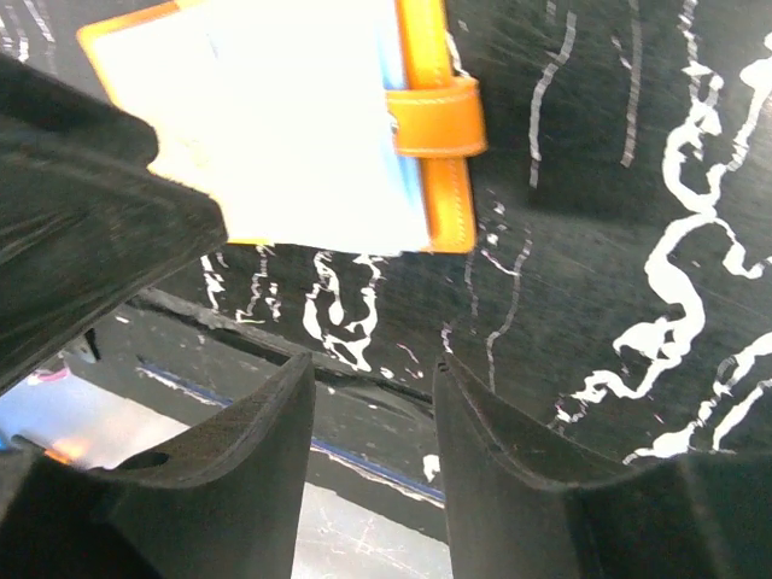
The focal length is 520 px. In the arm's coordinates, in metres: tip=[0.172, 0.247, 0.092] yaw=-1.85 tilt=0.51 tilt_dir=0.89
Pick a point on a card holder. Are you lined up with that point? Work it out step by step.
Card holder: pixel (436, 109)
Going straight down, the gripper lands at: (453, 243)
Offset right in the image ≈ -0.008 m
Offset up in the image ≈ 0.052 m
Image right, in the arm's axes = (cos(yaw), sin(yaw)) = (cos(-1.85), sin(-1.85)) = (-0.276, -0.961)
Image up, in the arm's axes = (-sin(yaw), cos(yaw)) = (0.961, -0.276)
Move = offset right × image right + offset up × image up = -0.008 × (-0.276, -0.961) + 0.052 × (0.961, -0.276) = (0.052, -0.007) m
Target = tip + move = (0.172, 0.247) + (0.052, -0.007) = (0.224, 0.240) m
Length of the move = √(0.052² + (-0.007)²) = 0.052 m
Lined up (within 0.02 m)? 0.052 ≥ 0.02, so no
